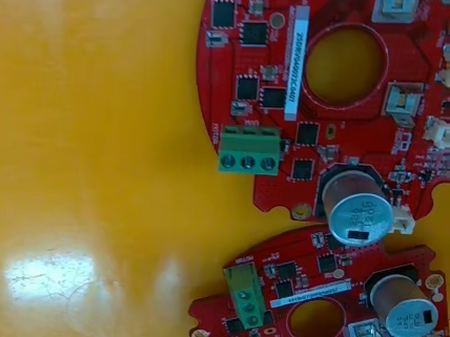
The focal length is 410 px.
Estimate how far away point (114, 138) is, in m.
0.12
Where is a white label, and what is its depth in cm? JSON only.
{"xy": [302, 22], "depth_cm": 10.0}
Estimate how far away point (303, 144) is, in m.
0.12
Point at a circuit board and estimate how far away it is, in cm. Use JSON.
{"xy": [292, 269], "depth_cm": 13.9}
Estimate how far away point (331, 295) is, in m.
0.14
